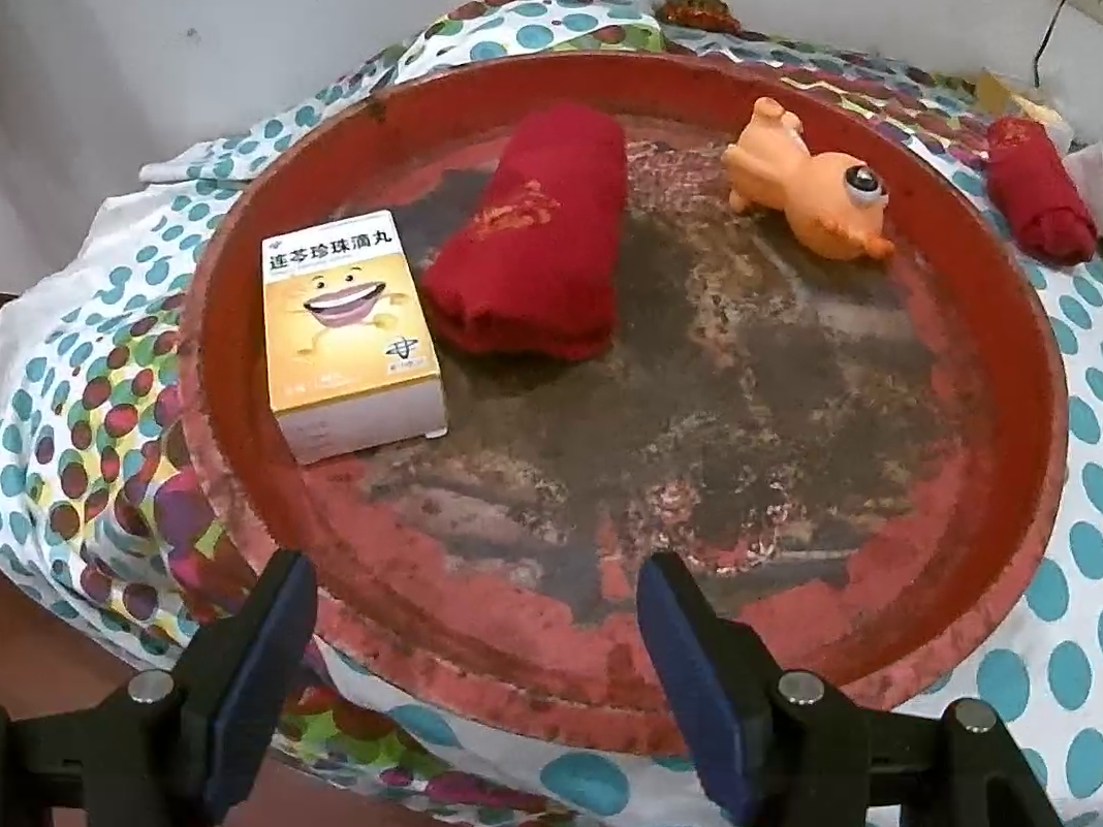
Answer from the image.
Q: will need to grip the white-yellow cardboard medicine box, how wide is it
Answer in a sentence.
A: The width across the white-yellow cardboard medicine box works out to 5.0 cm.
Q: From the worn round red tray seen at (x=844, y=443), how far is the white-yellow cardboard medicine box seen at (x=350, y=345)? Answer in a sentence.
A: The straight-line distance between the worn round red tray seen at (x=844, y=443) and the white-yellow cardboard medicine box seen at (x=350, y=345) is 16.3 cm.
